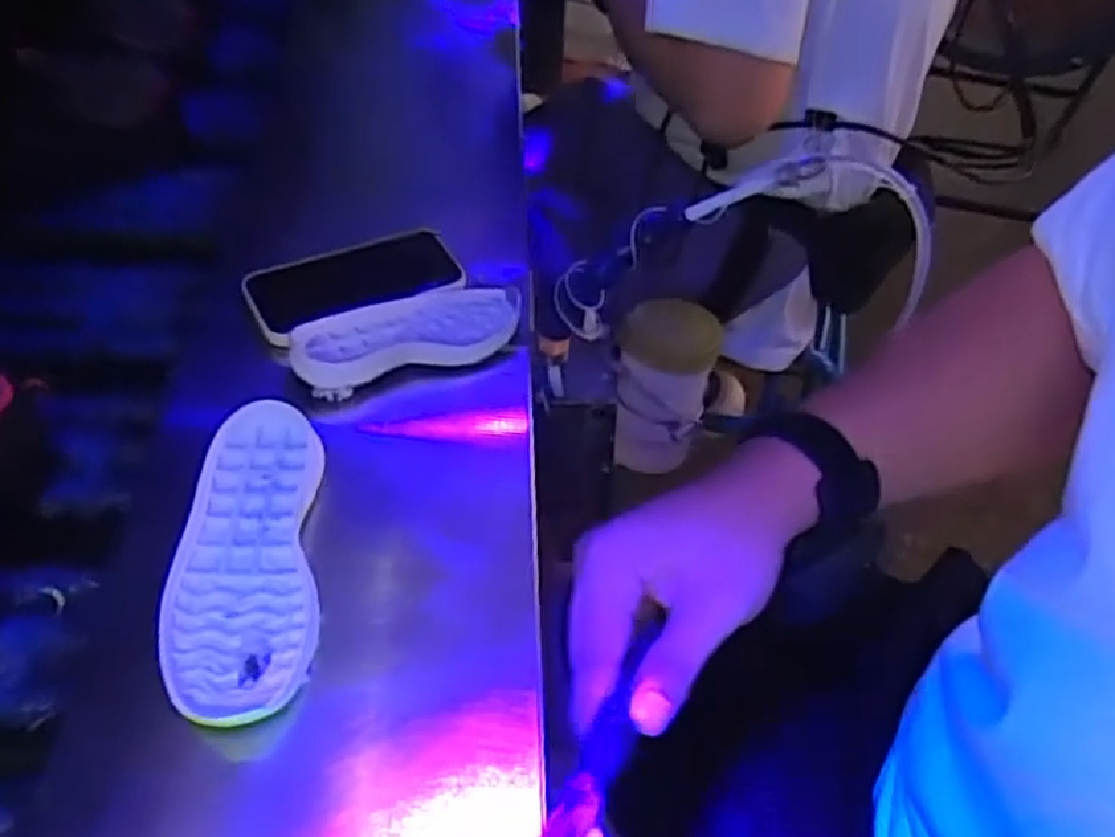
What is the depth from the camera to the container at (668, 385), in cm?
74.8
